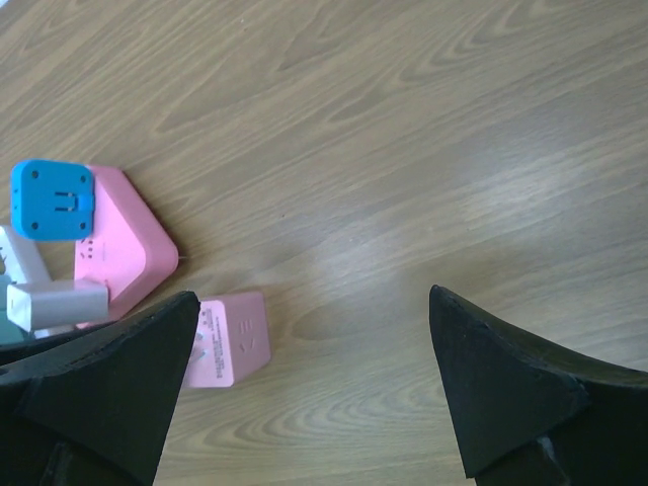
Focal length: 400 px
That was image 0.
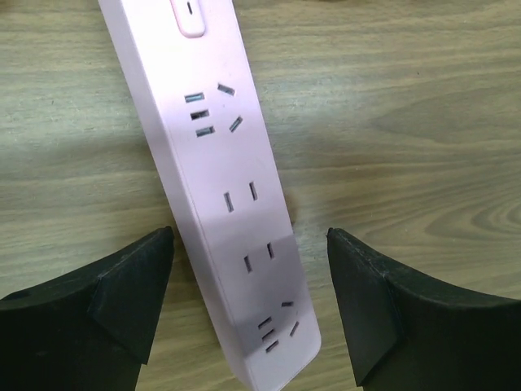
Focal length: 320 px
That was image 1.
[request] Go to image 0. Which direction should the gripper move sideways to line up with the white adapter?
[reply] left
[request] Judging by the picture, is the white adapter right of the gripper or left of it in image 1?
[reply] left
